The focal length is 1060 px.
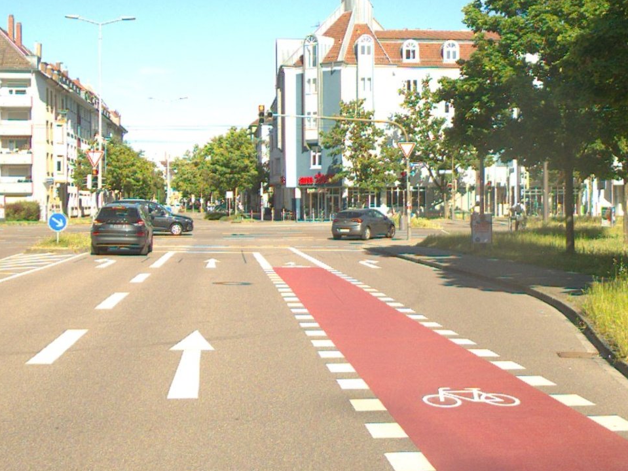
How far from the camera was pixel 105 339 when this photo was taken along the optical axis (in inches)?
517

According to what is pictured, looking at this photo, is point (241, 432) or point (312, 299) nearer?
point (241, 432)

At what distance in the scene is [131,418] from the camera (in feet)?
26.8

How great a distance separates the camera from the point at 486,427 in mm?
7771

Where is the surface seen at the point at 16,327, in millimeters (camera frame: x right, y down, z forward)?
(-4039, 1182, 14653)

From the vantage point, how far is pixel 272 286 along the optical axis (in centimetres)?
2234

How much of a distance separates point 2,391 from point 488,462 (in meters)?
4.73

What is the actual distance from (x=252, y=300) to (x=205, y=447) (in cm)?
1181

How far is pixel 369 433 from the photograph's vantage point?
24.9 feet

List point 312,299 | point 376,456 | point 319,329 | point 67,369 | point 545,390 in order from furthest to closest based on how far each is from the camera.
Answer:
1. point 312,299
2. point 319,329
3. point 67,369
4. point 545,390
5. point 376,456

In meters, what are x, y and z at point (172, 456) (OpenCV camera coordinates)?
(-0.91, 1.36, 6.93)

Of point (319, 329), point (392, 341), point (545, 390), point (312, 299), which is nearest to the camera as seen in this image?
point (545, 390)

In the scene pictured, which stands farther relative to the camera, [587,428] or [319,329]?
[319,329]

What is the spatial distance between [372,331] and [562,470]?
7.71 metres

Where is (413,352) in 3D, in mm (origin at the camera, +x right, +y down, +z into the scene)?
(1129, 1267, 11953)

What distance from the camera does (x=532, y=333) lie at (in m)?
14.0

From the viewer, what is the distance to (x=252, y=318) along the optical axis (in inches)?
625

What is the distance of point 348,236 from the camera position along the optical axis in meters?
50.5

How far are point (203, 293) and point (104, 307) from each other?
3192 mm

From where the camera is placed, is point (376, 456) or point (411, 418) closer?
point (376, 456)

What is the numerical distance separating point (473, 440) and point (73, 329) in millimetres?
8136

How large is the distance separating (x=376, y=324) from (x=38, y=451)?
8290 mm

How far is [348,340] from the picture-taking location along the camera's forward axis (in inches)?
514
